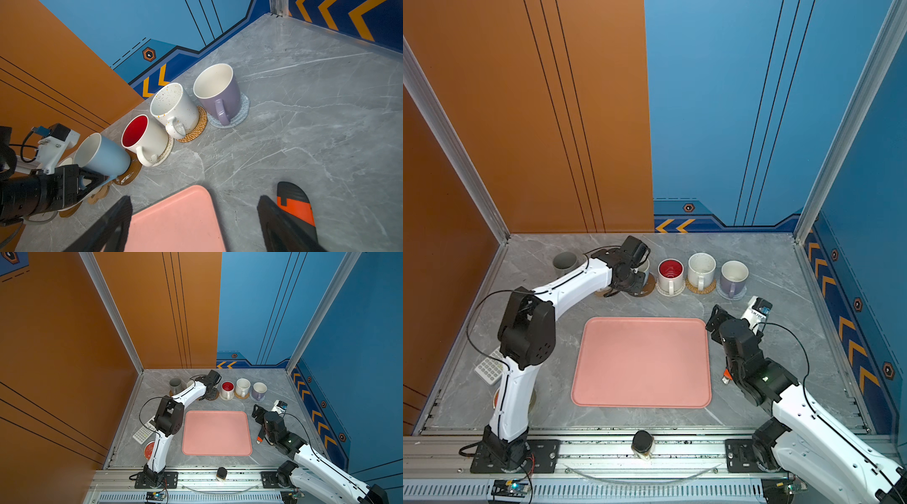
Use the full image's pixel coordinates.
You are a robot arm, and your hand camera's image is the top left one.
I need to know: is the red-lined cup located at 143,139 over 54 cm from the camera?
no
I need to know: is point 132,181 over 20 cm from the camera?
yes
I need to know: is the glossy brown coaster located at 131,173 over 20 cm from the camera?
yes
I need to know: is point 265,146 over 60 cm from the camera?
no
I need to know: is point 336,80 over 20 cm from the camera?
yes
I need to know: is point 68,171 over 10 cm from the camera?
yes
